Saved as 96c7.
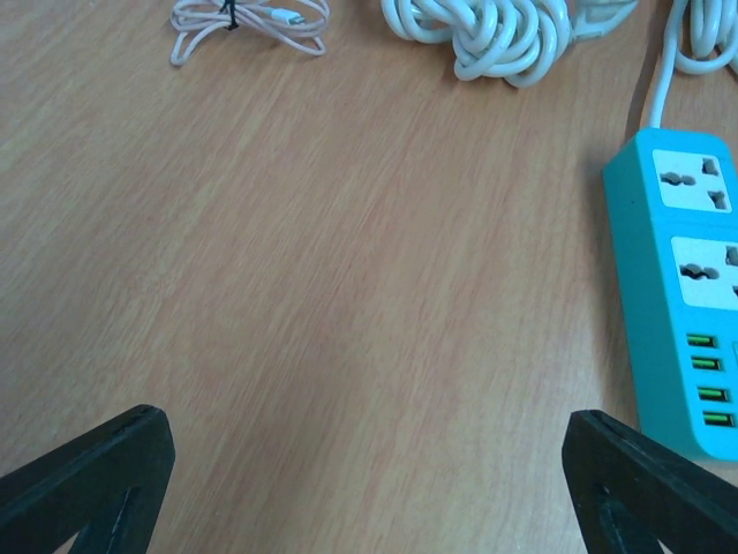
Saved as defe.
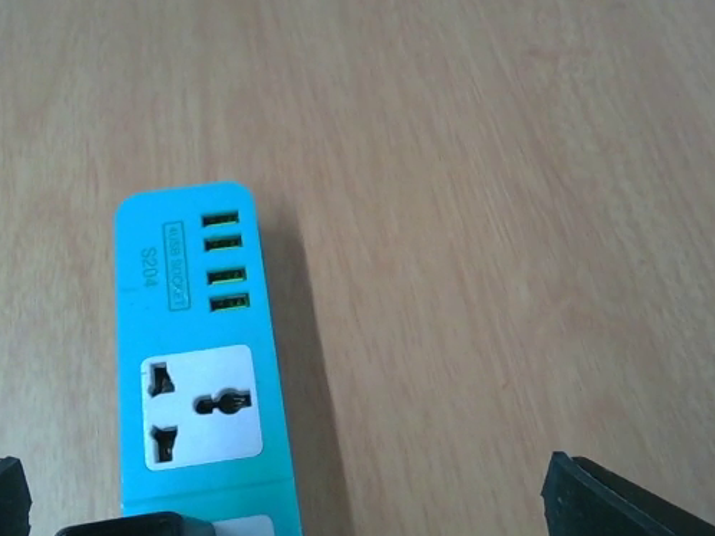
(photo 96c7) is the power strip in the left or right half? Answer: Right.
